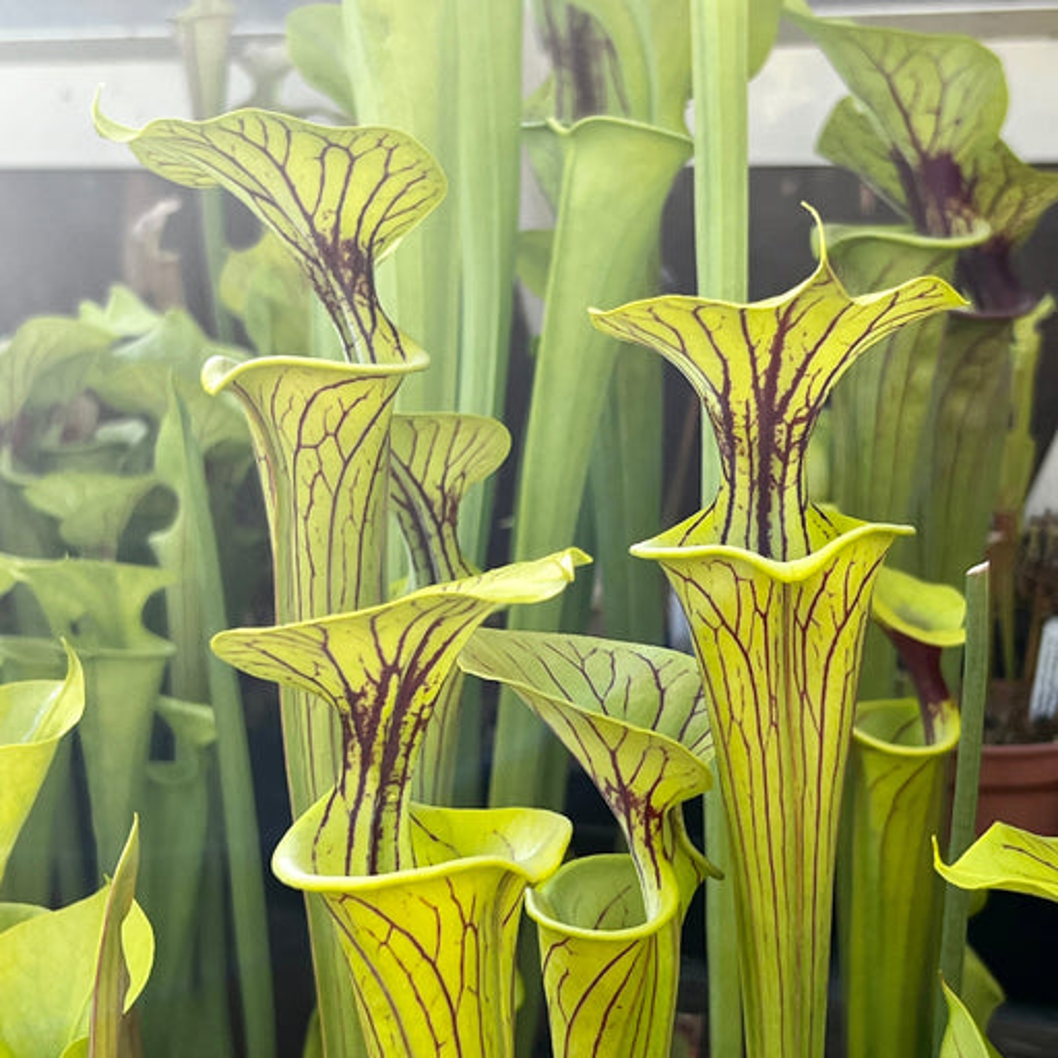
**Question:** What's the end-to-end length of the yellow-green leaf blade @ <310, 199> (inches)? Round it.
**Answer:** 5 inches

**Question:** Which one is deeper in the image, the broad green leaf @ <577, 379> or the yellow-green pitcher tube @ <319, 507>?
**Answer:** The broad green leaf

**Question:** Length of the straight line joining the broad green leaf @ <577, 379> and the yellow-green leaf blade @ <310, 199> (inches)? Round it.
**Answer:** 7 inches

